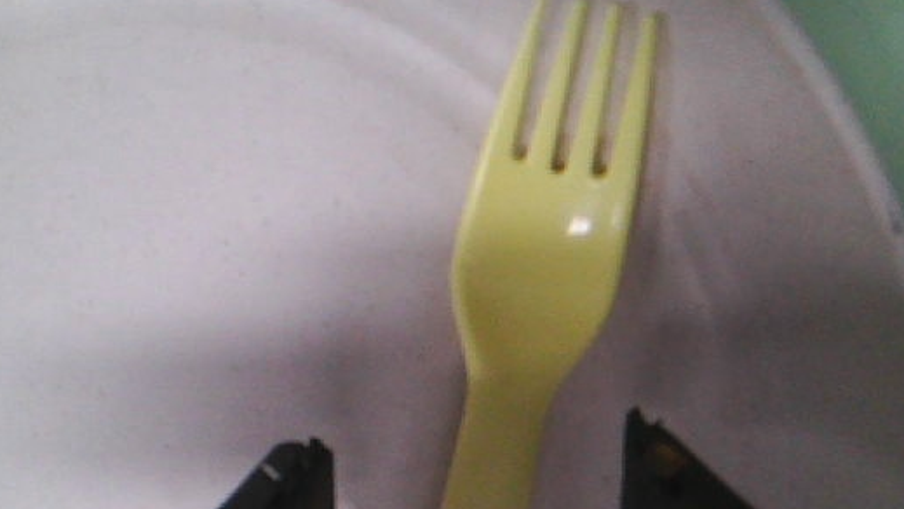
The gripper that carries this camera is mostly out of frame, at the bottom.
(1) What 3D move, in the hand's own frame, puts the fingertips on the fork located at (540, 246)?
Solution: Right by 9 millimeters, then up by 28 millimeters, then forward by 23 millimeters.
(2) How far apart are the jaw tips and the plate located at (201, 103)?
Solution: Approximately 74 millimeters.
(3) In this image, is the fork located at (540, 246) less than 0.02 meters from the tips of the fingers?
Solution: No.
